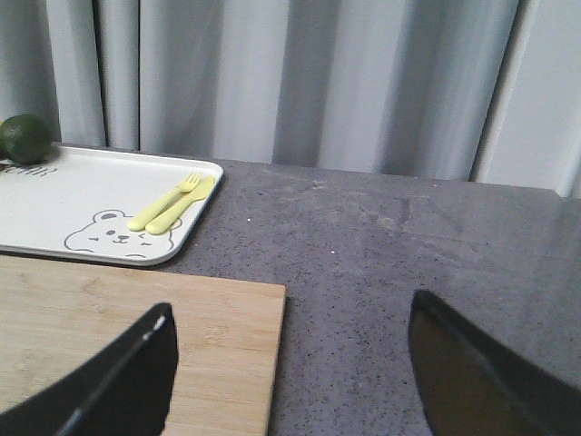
Which is farther out, the spot at pixel x=320, y=315 or the spot at pixel x=321, y=198? Answer: the spot at pixel x=321, y=198
Which of the spot at pixel x=322, y=348 and the spot at pixel x=374, y=225 is at the greater distance from the camera? Answer: the spot at pixel x=374, y=225
What's the 3D distance the spot at pixel x=320, y=315 to the spot at pixel x=374, y=225? Answer: about 19.6 cm
How do the spot at pixel x=428, y=297 and the spot at pixel x=507, y=24 compare, which is closer to the camera? Answer: the spot at pixel x=428, y=297
What's the distance to the spot at pixel x=62, y=230 from the camera position? Answer: about 50.3 cm
Distance, the spot at pixel x=428, y=297 to the spot at pixel x=62, y=230? Answer: about 48.7 cm
Please estimate how far the spot at pixel x=507, y=24 lies from the spot at pixel x=322, y=348. Answer: about 53.1 cm
